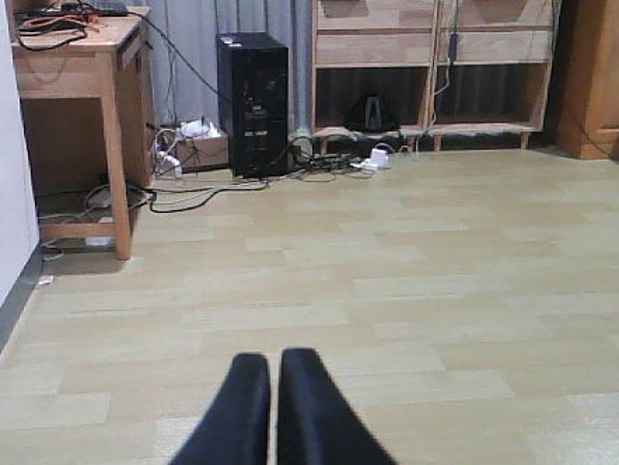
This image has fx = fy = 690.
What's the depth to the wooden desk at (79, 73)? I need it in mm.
2084 millimeters

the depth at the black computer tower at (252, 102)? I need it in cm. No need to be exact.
302 centimeters

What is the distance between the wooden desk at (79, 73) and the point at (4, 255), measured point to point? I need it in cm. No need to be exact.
61 centimeters

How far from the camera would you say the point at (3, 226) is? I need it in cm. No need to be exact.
184 centimeters

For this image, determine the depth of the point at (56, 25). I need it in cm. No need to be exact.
223 centimeters

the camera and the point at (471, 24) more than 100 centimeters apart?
yes

